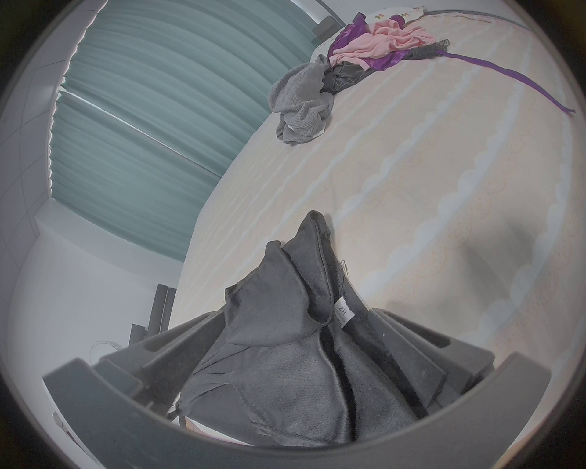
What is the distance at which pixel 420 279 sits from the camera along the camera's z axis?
92mm

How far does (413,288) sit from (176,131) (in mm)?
1832

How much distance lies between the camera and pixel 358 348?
0.097 meters

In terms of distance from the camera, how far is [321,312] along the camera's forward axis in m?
0.129

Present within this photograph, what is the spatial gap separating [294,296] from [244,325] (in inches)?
4.07

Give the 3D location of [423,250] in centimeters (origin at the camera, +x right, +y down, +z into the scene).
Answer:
(9.7, 1.2, 9.7)

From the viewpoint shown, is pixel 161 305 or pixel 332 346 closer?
pixel 332 346

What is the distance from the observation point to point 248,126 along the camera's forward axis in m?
1.250

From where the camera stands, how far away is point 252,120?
47.90 inches

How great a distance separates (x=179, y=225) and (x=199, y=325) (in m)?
2.347

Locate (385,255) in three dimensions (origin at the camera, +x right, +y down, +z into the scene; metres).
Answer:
(0.076, 0.017, 0.118)

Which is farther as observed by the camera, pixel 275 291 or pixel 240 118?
pixel 240 118

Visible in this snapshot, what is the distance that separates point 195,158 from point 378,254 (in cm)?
177.3

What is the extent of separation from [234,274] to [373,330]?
0.257m

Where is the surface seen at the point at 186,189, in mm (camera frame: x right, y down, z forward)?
(-1205, -503, 1543)

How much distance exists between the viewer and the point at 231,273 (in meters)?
0.306

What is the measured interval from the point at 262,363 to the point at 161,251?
9.342ft

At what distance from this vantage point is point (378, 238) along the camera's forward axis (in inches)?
5.02

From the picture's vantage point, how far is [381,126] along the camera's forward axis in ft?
0.549

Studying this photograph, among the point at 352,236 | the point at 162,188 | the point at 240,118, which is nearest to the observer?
the point at 352,236

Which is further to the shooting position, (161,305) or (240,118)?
(161,305)

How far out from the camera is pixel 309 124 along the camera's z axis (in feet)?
0.830

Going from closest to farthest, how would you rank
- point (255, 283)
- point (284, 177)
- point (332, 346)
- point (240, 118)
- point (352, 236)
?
1. point (332, 346)
2. point (352, 236)
3. point (255, 283)
4. point (284, 177)
5. point (240, 118)
